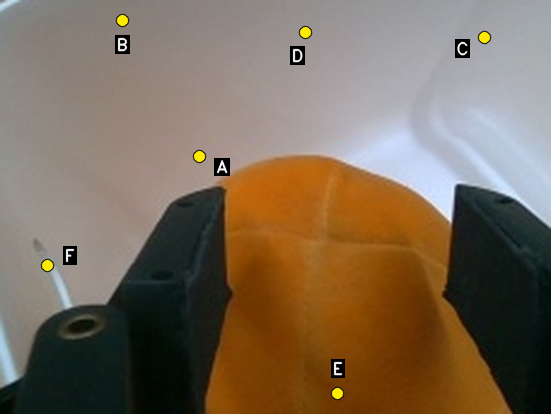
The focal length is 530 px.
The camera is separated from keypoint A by 23.6 centimeters.
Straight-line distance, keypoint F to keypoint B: 7.9 centimeters.
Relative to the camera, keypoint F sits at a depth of 15.9 centimeters.
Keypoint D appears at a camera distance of 21.4 centimeters.
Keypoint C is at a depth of 26.4 centimeters.
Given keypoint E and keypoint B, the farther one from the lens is keypoint B.
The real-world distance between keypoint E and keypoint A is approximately 16.5 centimeters.
